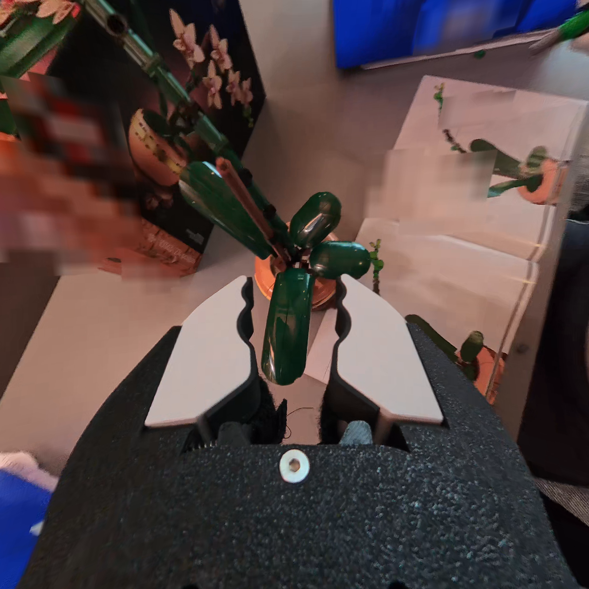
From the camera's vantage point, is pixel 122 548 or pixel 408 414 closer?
pixel 122 548

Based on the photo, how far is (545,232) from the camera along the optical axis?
25.3 centimetres

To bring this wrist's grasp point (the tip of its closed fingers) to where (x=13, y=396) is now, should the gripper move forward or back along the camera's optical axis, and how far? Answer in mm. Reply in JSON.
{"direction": "forward", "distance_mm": 175}

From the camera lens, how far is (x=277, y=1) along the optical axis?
1.212ft

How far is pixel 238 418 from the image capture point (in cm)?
7.2

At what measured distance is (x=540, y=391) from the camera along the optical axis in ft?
1.05

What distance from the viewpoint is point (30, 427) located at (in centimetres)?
30.7

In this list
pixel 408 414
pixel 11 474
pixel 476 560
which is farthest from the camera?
pixel 11 474

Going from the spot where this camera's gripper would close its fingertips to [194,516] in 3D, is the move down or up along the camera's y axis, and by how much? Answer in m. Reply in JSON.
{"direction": "down", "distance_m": 0.048}

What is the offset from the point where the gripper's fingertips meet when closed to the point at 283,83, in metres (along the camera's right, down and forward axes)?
(-0.015, -0.283, 0.197)

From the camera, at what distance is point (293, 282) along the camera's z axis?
0.623 ft

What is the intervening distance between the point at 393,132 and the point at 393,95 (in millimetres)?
53

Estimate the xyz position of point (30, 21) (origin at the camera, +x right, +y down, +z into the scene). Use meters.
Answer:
(-0.163, -0.169, 0.153)

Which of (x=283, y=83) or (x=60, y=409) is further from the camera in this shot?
(x=283, y=83)

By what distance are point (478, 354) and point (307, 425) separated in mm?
184

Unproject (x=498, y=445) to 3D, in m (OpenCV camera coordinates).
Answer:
(0.046, 0.034, 0.056)

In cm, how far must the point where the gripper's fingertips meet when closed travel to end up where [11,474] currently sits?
42.4

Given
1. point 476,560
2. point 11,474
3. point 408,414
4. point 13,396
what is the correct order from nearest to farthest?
point 476,560 < point 408,414 < point 11,474 < point 13,396

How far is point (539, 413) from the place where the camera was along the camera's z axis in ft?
1.05

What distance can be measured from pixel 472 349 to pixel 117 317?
410mm

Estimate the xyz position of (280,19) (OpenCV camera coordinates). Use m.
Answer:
(-0.021, -0.403, 0.363)

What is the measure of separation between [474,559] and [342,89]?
16.66 inches

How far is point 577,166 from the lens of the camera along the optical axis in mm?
260

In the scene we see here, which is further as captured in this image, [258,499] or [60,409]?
[60,409]

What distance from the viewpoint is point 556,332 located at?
12.62 inches

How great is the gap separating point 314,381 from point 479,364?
0.16 metres

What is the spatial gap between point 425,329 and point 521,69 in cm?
32.9
